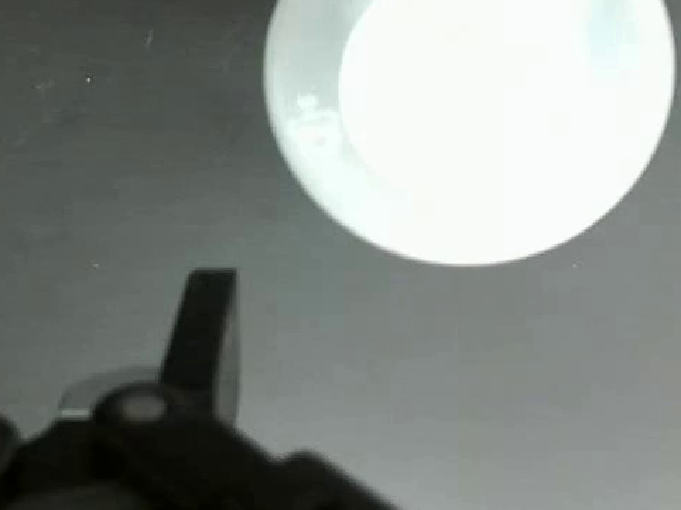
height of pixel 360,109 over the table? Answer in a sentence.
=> Its height is 22.3 centimetres.
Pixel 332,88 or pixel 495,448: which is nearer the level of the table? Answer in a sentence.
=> It's pixel 495,448.
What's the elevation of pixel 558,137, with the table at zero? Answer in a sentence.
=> It's 22.4 centimetres up.
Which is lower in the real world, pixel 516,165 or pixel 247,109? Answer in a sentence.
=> It's pixel 247,109.
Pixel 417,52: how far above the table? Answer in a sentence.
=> It's 22.2 centimetres up.
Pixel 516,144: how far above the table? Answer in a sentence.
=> It's 22.5 centimetres up.
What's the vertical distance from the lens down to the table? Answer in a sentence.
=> It's 35.8 centimetres up.
